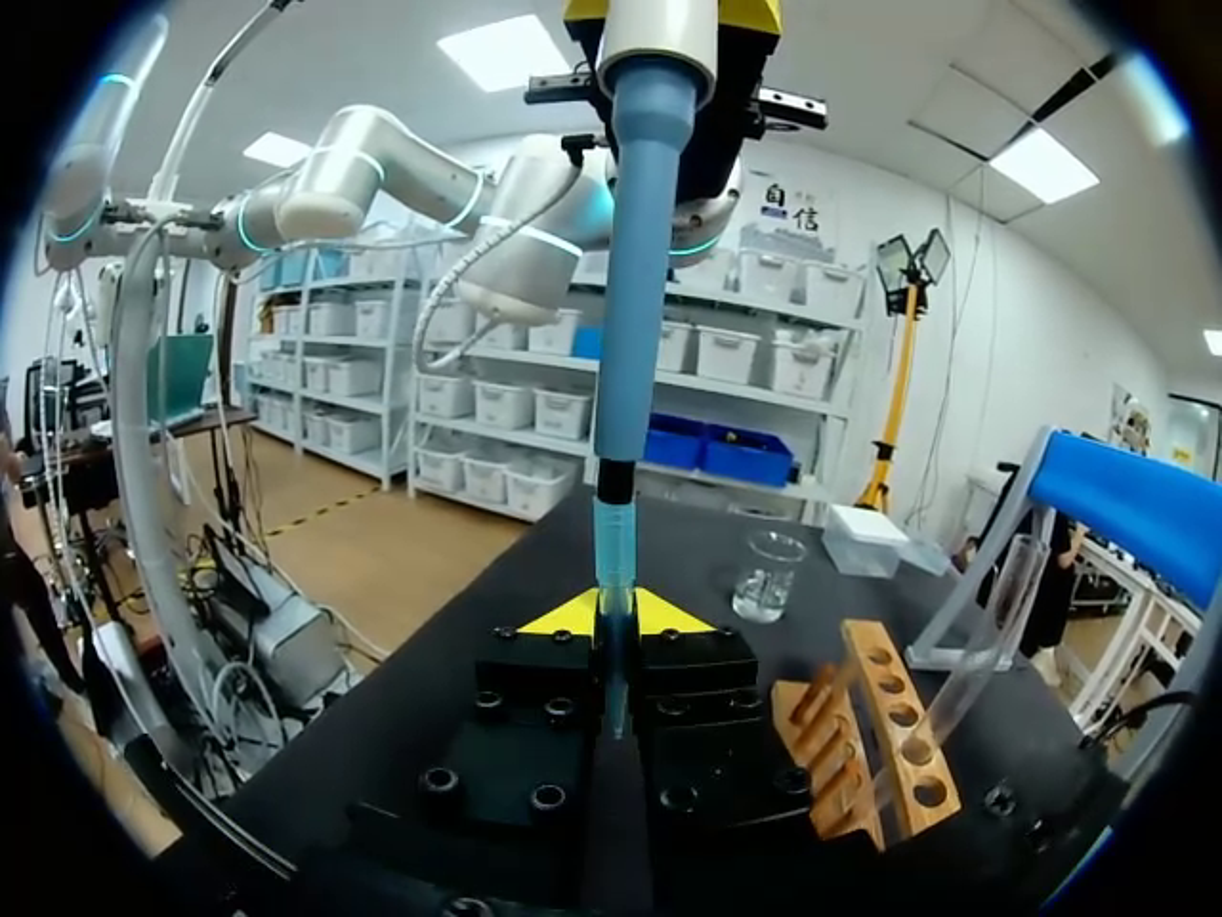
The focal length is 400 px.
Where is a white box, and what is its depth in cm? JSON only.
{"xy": [728, 352], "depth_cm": 174.9}
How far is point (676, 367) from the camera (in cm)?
187.5
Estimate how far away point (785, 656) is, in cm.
32.4
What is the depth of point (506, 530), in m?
2.106
